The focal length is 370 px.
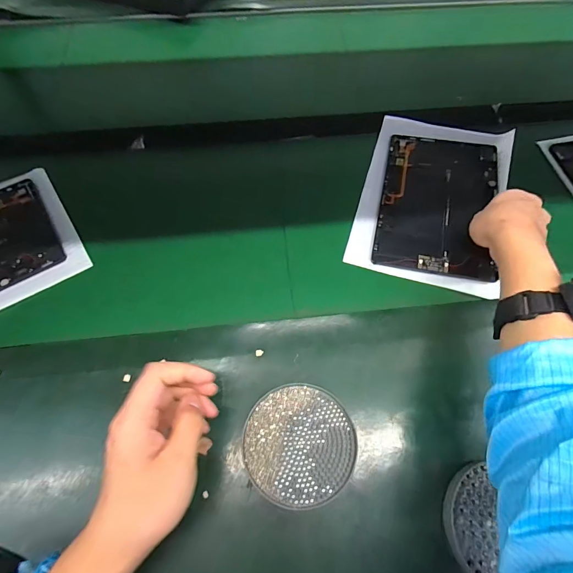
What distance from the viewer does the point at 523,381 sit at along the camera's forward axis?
0.278m

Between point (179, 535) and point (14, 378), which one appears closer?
point (179, 535)

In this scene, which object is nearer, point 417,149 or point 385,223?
point 385,223

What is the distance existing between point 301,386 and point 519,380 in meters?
0.202

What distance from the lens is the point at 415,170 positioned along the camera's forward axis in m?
0.548

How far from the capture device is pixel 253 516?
361mm

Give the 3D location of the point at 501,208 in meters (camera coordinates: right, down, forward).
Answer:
(0.235, -0.085, 0.402)

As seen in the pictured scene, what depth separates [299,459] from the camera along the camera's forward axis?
0.370m

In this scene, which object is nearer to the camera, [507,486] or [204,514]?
[507,486]

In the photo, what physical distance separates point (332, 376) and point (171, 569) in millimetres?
238

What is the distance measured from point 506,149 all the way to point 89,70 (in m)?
0.788

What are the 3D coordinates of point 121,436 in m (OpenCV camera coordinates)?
(-0.118, 0.107, 0.263)

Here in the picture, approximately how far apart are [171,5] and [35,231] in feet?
1.620

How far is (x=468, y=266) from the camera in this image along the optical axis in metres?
0.465

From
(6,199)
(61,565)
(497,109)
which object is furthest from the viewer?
(497,109)

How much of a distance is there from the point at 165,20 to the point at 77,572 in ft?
2.755

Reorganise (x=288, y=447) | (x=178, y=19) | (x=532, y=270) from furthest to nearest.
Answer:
1. (x=178, y=19)
2. (x=288, y=447)
3. (x=532, y=270)

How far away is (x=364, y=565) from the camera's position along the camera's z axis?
1.156 ft

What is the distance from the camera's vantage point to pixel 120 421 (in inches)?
10.52

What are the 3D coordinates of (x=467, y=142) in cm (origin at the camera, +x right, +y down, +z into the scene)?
(27.7, -22.0, 56.3)

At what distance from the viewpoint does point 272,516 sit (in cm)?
36.2

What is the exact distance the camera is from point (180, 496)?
0.262 metres
